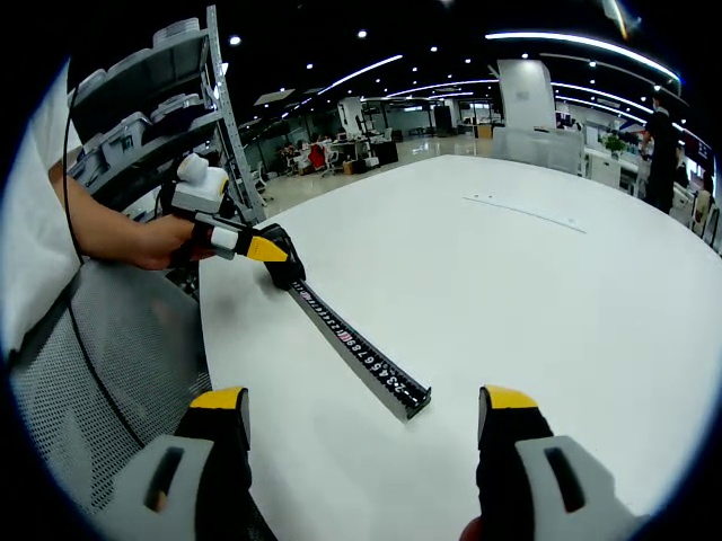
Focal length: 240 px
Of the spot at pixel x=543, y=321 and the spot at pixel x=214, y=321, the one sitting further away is the spot at pixel x=214, y=321.
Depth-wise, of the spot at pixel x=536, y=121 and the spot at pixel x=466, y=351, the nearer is the spot at pixel x=466, y=351.
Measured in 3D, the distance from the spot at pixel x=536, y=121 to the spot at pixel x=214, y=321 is 6.32m.
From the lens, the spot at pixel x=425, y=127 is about 5.52m away.
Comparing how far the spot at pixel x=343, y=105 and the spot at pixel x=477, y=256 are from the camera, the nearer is the spot at pixel x=477, y=256.
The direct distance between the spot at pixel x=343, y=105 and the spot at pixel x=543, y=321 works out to 6.62m.
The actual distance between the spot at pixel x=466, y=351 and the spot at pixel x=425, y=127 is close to 6.99m.
